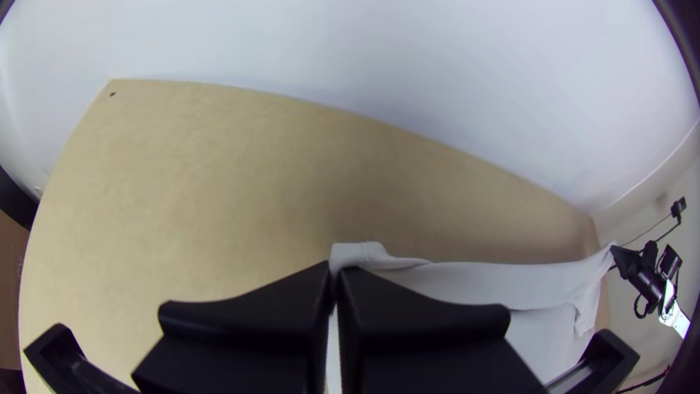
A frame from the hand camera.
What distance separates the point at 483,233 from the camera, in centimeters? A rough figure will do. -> 25cm
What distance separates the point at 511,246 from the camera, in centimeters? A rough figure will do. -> 26cm
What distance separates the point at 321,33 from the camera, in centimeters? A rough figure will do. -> 19cm
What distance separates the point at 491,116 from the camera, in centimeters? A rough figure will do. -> 27cm
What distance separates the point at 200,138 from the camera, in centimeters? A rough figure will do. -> 19cm
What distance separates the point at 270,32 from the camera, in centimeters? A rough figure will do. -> 18cm
